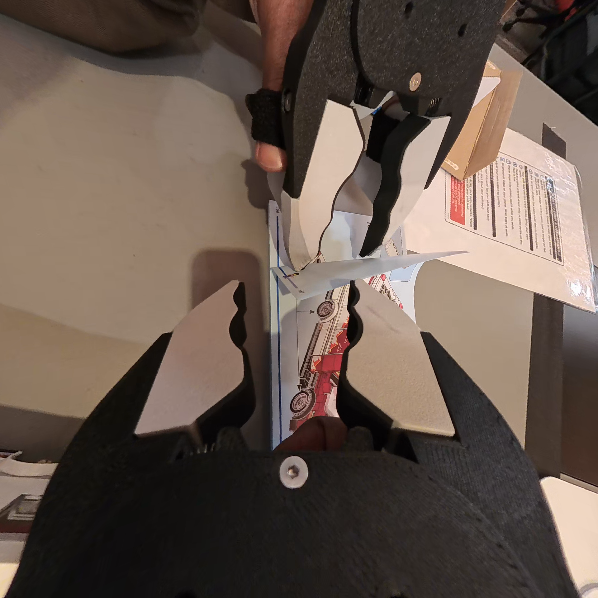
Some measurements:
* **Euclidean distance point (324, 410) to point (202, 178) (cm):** 19.1
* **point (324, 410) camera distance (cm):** 17.5
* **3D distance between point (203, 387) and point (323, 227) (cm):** 10.5
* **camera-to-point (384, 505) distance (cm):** 4.5
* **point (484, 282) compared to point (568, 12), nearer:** point (484, 282)
